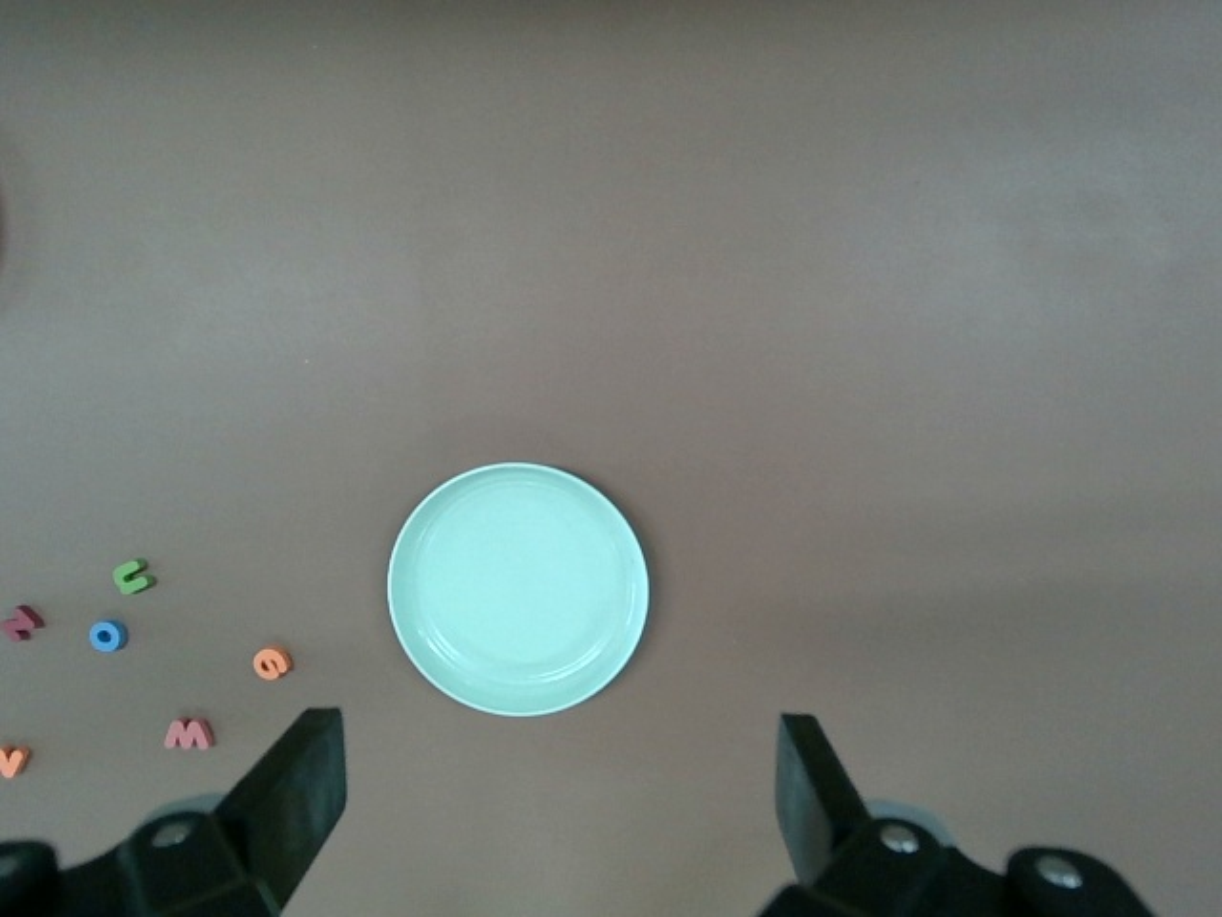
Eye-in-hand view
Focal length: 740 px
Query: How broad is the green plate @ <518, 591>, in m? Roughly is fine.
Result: approximately 0.20 m
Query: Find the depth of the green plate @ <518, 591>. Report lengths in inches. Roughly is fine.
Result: approximately 23 in
